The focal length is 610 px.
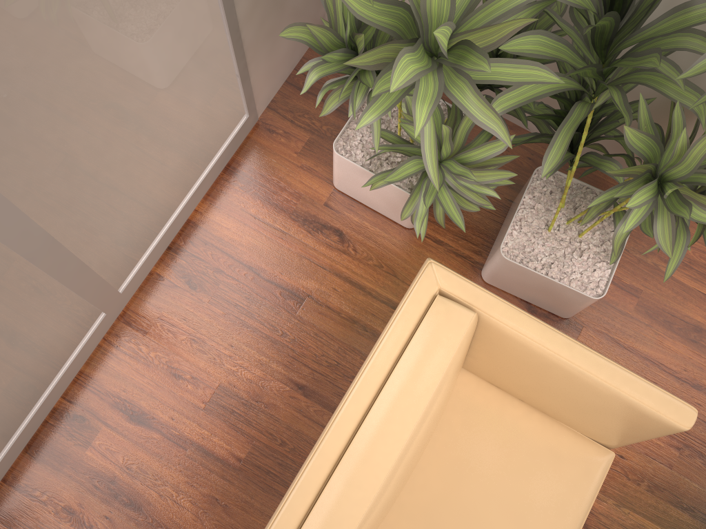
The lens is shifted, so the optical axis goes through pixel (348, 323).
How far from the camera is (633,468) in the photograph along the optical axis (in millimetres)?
2411

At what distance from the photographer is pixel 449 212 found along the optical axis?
2.11 meters

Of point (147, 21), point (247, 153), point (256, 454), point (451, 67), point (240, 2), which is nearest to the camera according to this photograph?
point (451, 67)

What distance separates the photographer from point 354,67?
1749 millimetres

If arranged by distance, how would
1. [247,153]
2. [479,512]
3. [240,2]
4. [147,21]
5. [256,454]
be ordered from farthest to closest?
[247,153] → [256,454] → [240,2] → [479,512] → [147,21]

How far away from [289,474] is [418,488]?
0.60 m

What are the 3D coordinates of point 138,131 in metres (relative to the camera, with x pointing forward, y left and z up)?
(1.93, 0.67, 0.61)

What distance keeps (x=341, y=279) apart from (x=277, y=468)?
0.81m

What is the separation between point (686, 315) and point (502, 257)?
91 centimetres

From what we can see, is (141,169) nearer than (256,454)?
Yes

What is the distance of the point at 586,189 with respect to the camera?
236 cm

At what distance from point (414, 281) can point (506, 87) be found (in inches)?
31.3

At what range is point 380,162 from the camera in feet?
7.77

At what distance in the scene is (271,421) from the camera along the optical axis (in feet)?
7.93

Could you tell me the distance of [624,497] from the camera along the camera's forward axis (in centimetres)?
238

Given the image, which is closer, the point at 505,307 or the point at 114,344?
the point at 505,307

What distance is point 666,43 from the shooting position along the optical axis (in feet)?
4.98

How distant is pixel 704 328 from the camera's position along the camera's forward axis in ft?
8.38

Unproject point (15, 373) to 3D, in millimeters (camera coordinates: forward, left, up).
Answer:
(2030, 1111, -167)

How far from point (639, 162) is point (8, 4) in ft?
7.01

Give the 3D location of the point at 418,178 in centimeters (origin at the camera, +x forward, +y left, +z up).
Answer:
(236, -27, 56)

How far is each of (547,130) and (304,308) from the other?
1148mm
